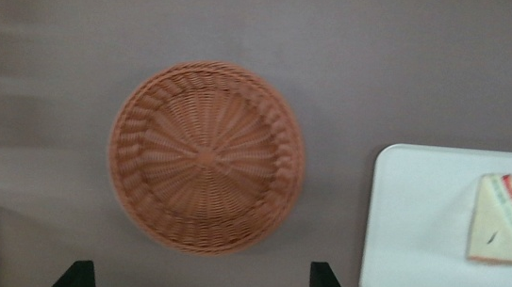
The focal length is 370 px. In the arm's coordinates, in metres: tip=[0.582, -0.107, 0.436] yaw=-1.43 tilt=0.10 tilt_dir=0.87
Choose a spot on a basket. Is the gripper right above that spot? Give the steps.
Basket: at (206, 149)
Spot straight below the gripper: (241, 158)
Error right in the picture ≈ -0.057 m
Error up in the picture ≈ 0.015 m
Picture right, in the arm's axes = (cos(yaw), sin(yaw)) = (cos(-1.43), sin(-1.43)) = (0.140, -0.990)
Picture up, in the arm's axes = (-sin(yaw), cos(yaw)) = (0.990, 0.140)
Move = error right × picture right + error up × picture up = -0.057 × (0.140, -0.990) + 0.015 × (0.990, 0.140) = (0.007, 0.059) m
New position = tip + move = (0.582, -0.107) + (0.007, 0.059) = (0.589, -0.048) m
Distance to move = √(0.007² + 0.059²) = 0.059 m
Lined up (within 0.02 m)? 0.059 ≥ 0.02, so no
